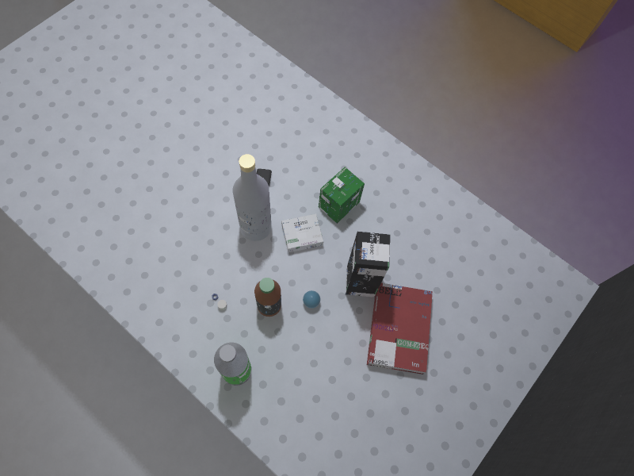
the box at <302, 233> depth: 1.26 m
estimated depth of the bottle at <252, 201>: 1.10 m
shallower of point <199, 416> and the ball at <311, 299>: The ball at <311, 299>
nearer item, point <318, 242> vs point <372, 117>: Point <318, 242>
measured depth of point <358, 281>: 1.14 m
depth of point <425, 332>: 1.18 m
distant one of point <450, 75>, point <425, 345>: Point <450, 75>
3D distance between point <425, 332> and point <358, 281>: 0.19 m
